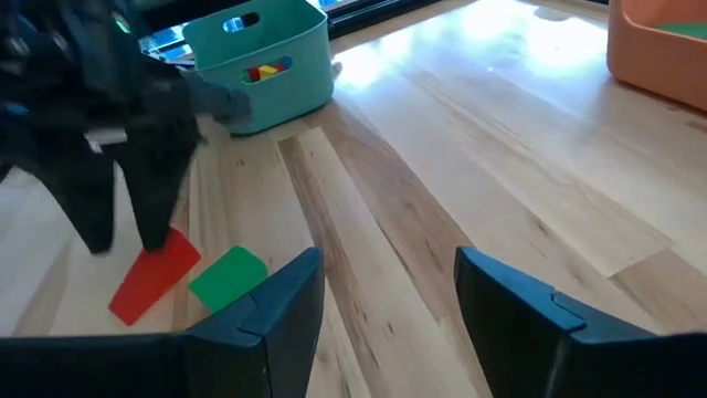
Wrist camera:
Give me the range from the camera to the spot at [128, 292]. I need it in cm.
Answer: 23.2 cm
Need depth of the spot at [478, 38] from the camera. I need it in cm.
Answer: 42.6 cm
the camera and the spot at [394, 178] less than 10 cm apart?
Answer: No
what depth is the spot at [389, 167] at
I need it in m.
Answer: 0.285 m
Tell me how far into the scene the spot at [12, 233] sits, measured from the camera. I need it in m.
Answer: 0.332 m
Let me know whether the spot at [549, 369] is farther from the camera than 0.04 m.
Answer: Yes
